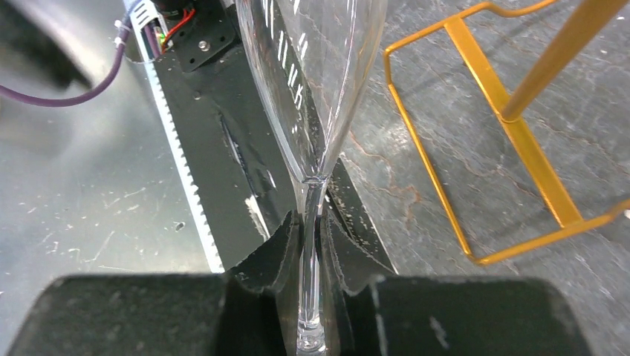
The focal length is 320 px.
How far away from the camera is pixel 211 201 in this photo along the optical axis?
304 millimetres

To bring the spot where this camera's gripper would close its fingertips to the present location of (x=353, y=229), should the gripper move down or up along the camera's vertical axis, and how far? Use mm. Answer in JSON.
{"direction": "down", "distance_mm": 24}

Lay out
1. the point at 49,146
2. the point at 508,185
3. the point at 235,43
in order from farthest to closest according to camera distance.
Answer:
the point at 49,146
the point at 235,43
the point at 508,185

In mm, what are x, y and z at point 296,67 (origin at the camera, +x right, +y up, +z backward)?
(-6, 40, -116)

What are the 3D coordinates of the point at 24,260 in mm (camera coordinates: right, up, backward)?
(-344, -97, -379)

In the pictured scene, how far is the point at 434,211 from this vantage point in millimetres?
240

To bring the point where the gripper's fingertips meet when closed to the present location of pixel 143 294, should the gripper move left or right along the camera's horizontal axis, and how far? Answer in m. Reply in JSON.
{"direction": "left", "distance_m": 0.016}

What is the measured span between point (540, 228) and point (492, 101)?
9.4cm

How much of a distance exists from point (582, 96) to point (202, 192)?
1.032 feet

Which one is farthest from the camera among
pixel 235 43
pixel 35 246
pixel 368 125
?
pixel 35 246

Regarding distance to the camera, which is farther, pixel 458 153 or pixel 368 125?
pixel 368 125

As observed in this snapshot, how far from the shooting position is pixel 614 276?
0.198 m

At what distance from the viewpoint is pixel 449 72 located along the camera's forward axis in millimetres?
254

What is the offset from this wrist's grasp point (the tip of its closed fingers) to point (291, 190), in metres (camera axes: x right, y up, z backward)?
(-0.018, 0.007, -0.132)

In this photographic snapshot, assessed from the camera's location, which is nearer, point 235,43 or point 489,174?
point 489,174

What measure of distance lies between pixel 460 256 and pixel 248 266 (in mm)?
193

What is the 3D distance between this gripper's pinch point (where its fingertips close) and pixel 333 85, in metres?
0.062

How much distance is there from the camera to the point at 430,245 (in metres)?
0.236

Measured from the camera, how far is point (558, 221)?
6.90 inches

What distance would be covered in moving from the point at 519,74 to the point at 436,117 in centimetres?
6.6

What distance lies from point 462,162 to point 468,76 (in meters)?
0.070

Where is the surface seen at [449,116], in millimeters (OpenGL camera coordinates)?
(106, 49, -248)

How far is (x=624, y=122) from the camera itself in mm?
210

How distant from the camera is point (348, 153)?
271 millimetres

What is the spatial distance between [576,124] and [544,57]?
0.132 meters

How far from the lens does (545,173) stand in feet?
0.592

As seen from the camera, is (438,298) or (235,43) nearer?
(438,298)
